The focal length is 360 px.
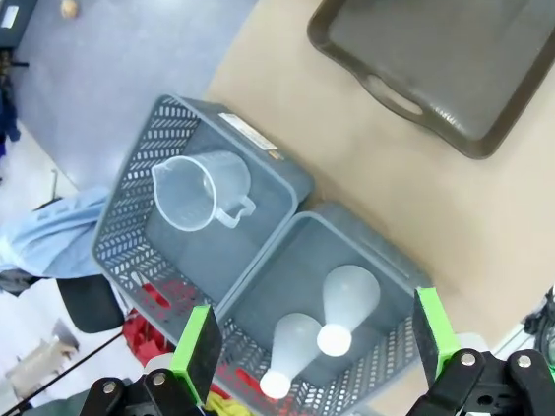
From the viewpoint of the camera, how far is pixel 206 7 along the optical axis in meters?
1.40

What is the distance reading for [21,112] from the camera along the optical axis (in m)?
2.04

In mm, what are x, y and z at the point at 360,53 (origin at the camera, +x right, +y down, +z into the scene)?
(109, -203, 431)

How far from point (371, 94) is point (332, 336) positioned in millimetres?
289

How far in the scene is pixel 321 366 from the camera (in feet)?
1.83

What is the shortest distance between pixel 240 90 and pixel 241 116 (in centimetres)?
3.8

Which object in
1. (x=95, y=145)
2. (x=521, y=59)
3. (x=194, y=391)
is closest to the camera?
(x=194, y=391)

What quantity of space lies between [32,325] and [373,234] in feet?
11.21

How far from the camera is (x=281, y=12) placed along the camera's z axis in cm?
45.5

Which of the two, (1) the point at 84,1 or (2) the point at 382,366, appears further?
(1) the point at 84,1

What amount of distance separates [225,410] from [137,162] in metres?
1.48

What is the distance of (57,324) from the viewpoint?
8.011ft

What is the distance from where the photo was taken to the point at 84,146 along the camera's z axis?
1.84 meters

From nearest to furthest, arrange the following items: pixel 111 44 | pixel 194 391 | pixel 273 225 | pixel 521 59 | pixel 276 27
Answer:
pixel 194 391 → pixel 521 59 → pixel 276 27 → pixel 273 225 → pixel 111 44

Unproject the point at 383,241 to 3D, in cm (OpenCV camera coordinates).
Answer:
(14.2, 4.5, 46.5)

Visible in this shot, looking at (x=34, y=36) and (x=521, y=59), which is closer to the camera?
(x=521, y=59)

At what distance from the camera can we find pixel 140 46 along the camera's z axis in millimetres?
1557

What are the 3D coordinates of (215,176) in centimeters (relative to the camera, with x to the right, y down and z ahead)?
(-7.4, -3.8, 42.7)

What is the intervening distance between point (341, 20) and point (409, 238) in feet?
1.02

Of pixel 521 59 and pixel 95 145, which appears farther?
pixel 95 145

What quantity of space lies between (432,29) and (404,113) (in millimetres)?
125

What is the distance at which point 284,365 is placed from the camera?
45.2cm

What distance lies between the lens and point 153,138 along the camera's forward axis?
0.45m
